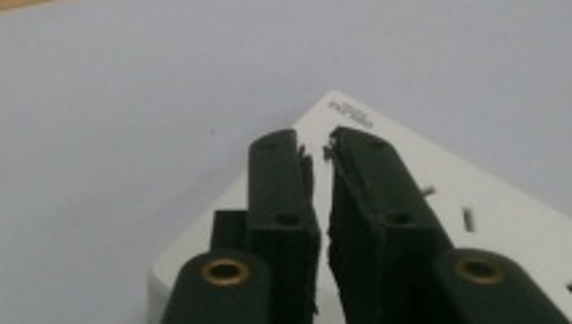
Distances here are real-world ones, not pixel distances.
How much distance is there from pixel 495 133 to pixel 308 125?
0.273 ft

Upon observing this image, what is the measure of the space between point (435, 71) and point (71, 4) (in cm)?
15.0

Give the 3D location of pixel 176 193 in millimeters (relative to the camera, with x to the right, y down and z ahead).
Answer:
(-34, 10, 181)

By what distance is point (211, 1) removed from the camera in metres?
0.246

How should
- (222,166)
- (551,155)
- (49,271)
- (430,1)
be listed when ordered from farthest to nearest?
(430,1)
(551,155)
(222,166)
(49,271)

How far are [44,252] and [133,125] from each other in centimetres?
5.4

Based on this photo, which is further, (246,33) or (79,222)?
(246,33)

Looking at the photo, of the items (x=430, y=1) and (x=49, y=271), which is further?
(x=430, y=1)

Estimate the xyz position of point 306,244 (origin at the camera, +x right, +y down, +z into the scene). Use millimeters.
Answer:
(2, 10, 71)

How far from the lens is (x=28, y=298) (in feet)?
0.501

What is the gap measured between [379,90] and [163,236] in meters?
0.102

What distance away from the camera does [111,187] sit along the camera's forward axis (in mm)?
179

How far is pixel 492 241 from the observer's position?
0.510ft

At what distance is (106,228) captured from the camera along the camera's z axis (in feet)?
0.557

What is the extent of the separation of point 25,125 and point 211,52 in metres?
0.074

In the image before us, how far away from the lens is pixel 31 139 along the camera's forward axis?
187 mm

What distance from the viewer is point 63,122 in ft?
0.633

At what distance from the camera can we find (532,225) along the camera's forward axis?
0.528ft

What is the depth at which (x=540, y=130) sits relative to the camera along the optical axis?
223 mm

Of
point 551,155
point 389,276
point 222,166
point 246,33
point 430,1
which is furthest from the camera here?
point 430,1

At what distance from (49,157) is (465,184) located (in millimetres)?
127

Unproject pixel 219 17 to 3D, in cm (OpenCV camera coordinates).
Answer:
(-2.8, -6.0, 24.0)

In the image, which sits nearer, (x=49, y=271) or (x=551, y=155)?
(x=49, y=271)
